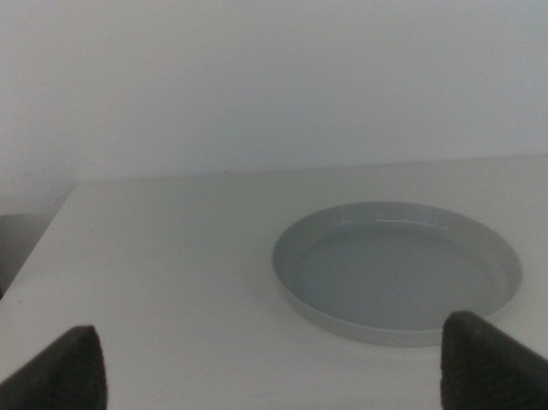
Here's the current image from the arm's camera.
[request] How far would my fingertips travel in a straight line to get to the grey-blue bowl @ (394, 268) (mm)? Digits only.
[reply] 345
